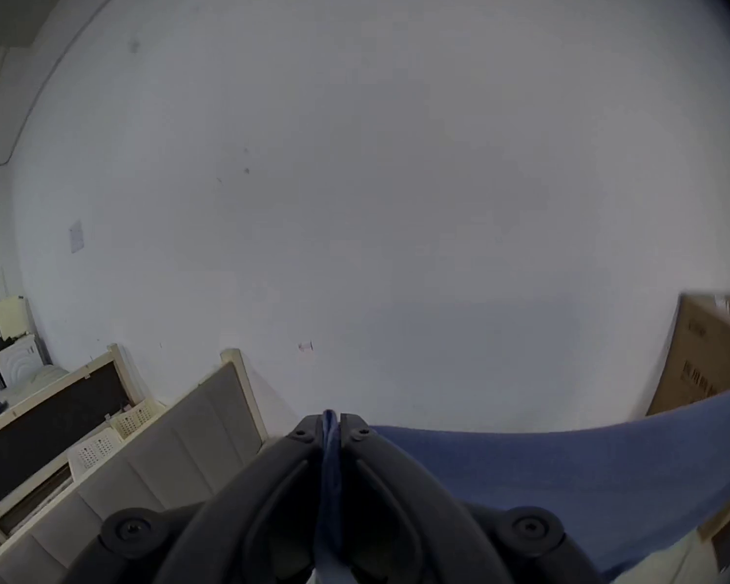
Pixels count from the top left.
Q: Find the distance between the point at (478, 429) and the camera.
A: 76.7 cm.
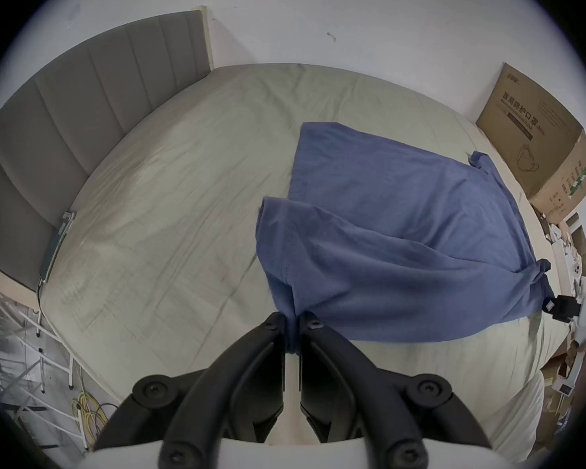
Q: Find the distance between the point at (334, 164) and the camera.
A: 27.4 cm.
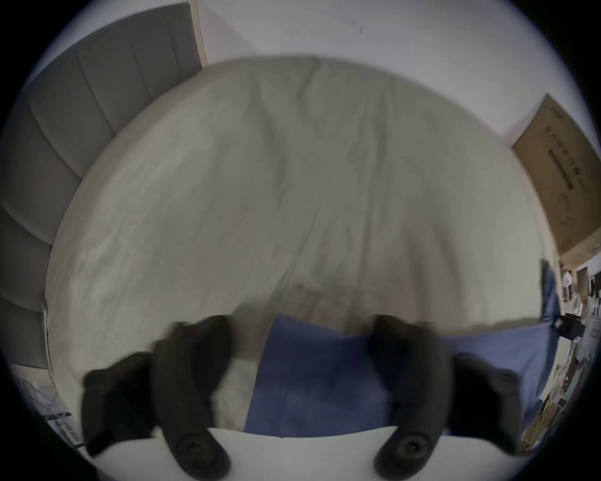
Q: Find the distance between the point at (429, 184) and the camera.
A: 14.9 cm.
